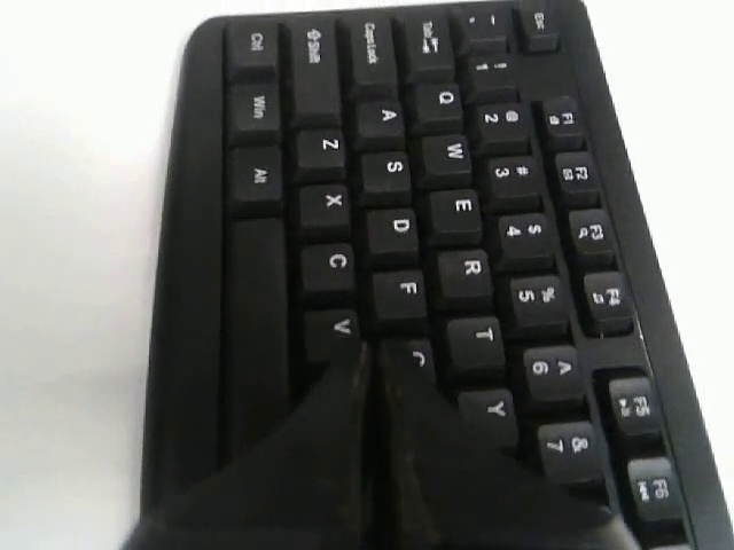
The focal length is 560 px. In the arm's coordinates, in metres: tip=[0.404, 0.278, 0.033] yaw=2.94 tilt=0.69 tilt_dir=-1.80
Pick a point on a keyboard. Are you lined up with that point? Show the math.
Keyboard: pixel (396, 177)
Where the gripper would land, going straight down: (367, 416)
Offset right in the picture ≈ 0.008 m
Offset up in the picture ≈ 0.069 m
Picture right, in the arm's axes = (cos(yaw), sin(yaw)) = (cos(2.94), sin(2.94)) = (-0.980, 0.200)
Picture up, in the arm's axes = (-sin(yaw), cos(yaw)) = (-0.200, -0.980)
Move = offset right × picture right + offset up × picture up = 0.008 × (-0.980, 0.200) + 0.069 × (-0.200, -0.980) = (-0.022, -0.066) m
New position = tip + move = (0.404, 0.278) + (-0.022, -0.066) = (0.382, 0.212) m
Length of the move = √((-0.022)² + (-0.066)²) = 0.070 m
Lined up (within 0.02 m)? 0.070 ≥ 0.02, so no
